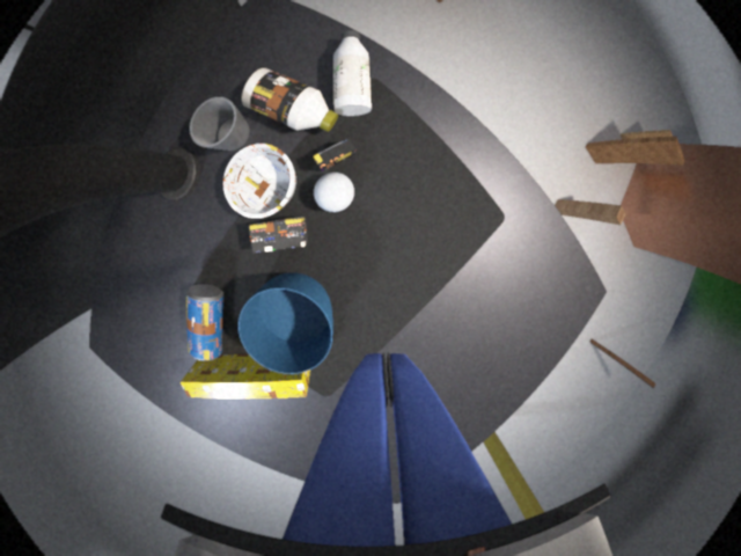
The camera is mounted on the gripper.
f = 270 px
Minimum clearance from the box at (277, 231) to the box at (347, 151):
7.5 cm
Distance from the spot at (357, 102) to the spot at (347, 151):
7.3 cm
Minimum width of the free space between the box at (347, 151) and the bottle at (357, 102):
4.9 cm
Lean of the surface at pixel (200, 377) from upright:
2 degrees
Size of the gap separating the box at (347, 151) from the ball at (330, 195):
1.1 cm
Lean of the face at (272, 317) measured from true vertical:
90 degrees
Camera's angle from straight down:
17 degrees
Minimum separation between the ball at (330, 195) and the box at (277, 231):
3.0 cm
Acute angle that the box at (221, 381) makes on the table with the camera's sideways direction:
5 degrees
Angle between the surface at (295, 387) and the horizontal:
1 degree
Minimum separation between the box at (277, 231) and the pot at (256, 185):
0.9 cm
